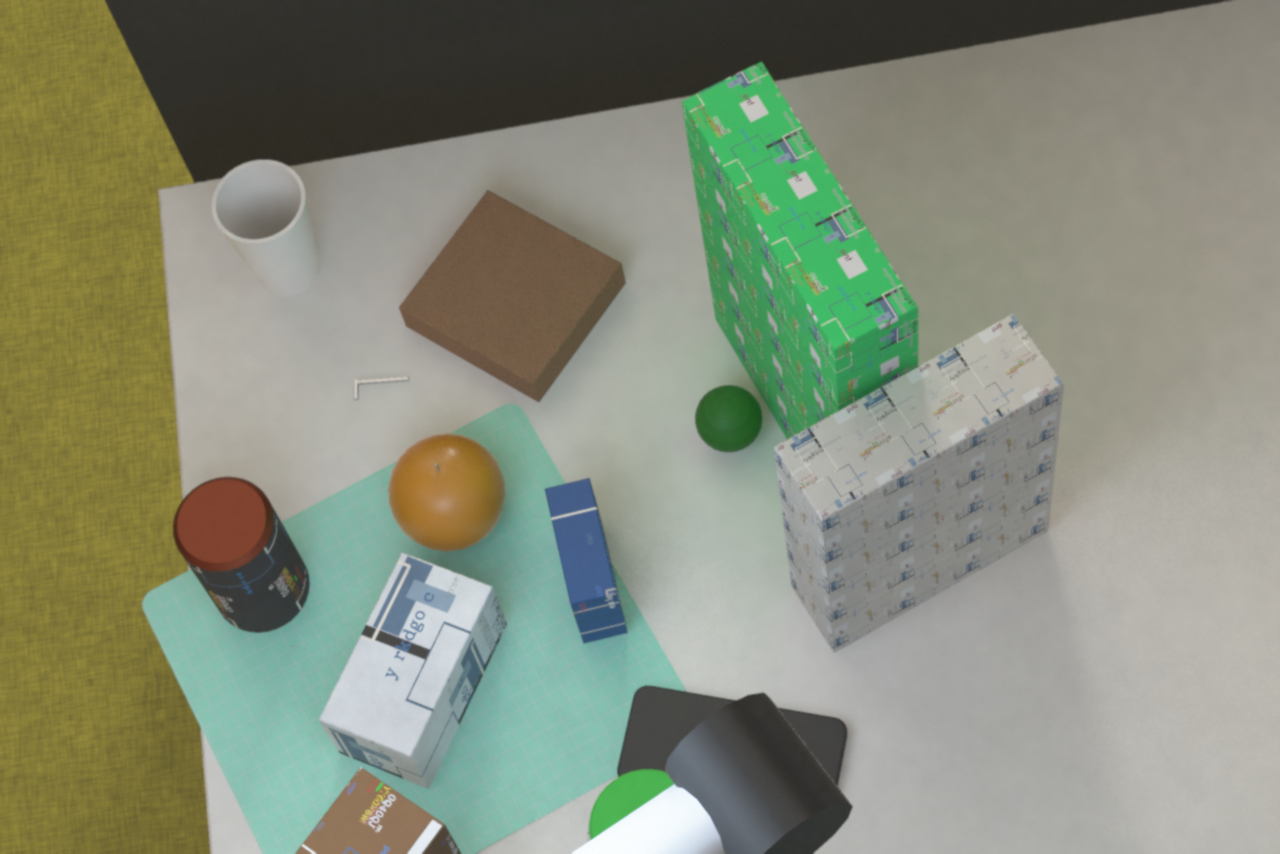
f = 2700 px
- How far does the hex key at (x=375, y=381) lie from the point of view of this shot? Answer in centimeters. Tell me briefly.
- Looks like 190 cm.
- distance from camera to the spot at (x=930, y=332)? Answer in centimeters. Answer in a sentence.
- It's roughly 188 cm from the lens.
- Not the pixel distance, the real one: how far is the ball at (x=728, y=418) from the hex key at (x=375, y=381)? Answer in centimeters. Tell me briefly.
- Estimated: 26 cm.
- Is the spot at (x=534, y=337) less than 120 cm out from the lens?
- no
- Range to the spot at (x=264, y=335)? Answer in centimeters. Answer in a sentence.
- The spot at (x=264, y=335) sits about 193 cm away.
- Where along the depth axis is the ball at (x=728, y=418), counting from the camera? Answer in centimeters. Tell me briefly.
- 182 cm.
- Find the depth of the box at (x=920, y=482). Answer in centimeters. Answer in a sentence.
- The box at (x=920, y=482) sits about 162 cm away.
